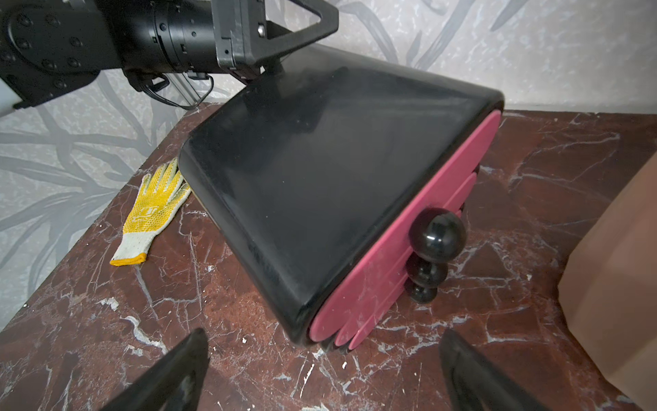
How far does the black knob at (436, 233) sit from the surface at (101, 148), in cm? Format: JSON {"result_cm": 74.1}
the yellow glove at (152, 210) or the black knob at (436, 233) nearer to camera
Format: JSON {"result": "black knob"}
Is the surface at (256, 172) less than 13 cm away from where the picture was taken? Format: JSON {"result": false}
